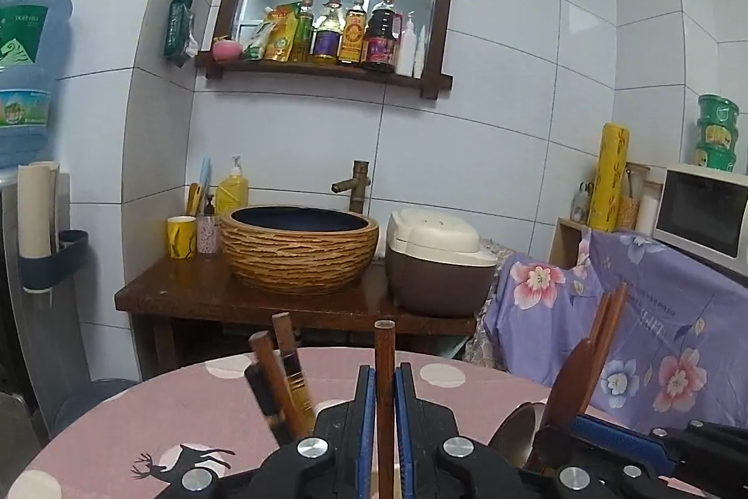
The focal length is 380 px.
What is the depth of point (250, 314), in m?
0.703
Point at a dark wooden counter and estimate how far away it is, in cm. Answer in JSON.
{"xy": [190, 298], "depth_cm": 69.4}
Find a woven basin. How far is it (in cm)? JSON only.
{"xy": [299, 252], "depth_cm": 71.9}
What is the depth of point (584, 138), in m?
1.178
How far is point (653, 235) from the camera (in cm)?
90.7
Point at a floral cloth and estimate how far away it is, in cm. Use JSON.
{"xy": [689, 328], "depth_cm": 65.4}
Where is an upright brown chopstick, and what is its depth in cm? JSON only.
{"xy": [384, 359], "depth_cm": 11.3}
